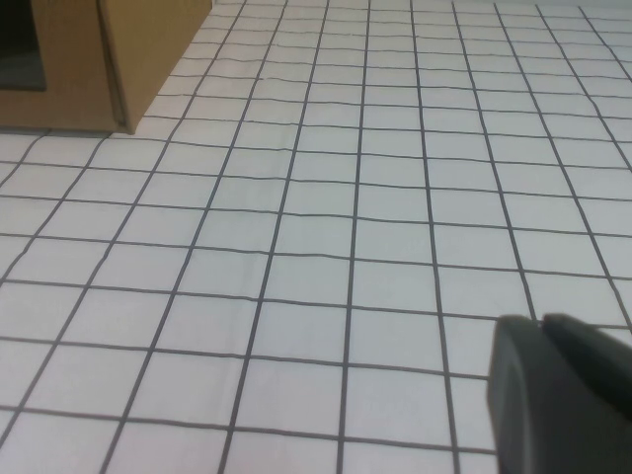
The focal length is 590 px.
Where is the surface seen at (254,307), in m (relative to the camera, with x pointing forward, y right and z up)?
(0.315, -0.028, -0.034)

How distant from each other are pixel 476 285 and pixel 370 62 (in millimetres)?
304

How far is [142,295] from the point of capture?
322 mm

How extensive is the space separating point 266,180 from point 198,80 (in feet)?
0.567

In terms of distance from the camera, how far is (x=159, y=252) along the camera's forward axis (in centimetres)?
34.9

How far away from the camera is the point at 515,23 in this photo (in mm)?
642

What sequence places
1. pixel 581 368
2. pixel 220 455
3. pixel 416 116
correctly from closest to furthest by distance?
pixel 581 368, pixel 220 455, pixel 416 116

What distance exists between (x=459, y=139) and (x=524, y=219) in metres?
0.102

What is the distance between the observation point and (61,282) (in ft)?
1.080

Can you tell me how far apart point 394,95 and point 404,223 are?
0.180m

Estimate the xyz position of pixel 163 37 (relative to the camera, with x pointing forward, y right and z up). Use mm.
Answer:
(514, -124, 177)

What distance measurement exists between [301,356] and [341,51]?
382 millimetres

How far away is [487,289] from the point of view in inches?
12.82

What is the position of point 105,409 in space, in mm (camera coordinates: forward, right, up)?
(267, -90, -74)

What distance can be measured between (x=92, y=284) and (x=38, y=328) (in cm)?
3.7

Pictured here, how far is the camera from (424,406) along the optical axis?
268 mm

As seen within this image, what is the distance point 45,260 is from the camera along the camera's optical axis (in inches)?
13.54

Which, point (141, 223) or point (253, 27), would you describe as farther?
point (253, 27)

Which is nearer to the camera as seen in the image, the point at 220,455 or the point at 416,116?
the point at 220,455

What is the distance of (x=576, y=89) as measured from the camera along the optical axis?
1.698ft

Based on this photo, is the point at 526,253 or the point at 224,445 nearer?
the point at 224,445

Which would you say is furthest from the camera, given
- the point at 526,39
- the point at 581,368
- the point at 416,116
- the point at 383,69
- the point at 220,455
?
the point at 526,39

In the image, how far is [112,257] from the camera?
34.6 centimetres
